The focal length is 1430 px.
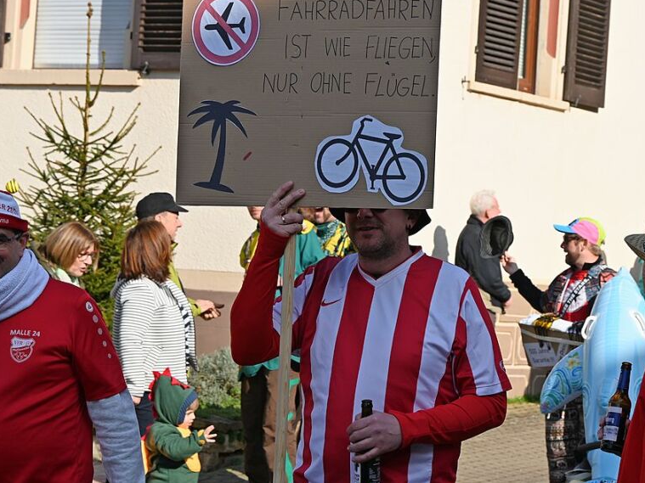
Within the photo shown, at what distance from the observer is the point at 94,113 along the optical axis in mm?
13539

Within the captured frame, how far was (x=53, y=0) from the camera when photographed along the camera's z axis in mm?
14213

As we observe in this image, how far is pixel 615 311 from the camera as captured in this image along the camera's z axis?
6.44 m

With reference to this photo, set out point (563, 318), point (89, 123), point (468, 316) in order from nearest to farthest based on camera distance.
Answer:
point (468, 316) → point (563, 318) → point (89, 123)

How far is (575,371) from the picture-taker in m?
6.57

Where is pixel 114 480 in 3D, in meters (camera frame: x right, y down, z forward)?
(-0.68, 0.78, 4.68)

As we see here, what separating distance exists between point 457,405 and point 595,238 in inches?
208

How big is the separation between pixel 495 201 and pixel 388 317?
933 cm

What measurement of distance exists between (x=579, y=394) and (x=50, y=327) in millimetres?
2958

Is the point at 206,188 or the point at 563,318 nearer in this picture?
the point at 206,188

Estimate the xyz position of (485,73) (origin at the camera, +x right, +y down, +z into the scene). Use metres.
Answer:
(1.62, -1.67, 14.19)

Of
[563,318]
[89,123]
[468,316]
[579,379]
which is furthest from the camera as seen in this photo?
[89,123]

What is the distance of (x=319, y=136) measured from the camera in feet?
15.0

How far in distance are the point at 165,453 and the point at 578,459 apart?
2.43m

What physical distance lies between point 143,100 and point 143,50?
1.60 feet

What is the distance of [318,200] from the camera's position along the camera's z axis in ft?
14.8

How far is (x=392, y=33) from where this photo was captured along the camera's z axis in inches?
181

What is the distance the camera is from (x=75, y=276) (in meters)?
8.08

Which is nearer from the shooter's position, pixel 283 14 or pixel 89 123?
pixel 283 14

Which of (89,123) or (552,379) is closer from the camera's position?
(552,379)

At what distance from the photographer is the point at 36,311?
462 cm

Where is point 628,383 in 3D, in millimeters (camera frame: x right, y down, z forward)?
(1193, 553, 5627)

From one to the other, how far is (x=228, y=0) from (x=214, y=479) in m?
6.20
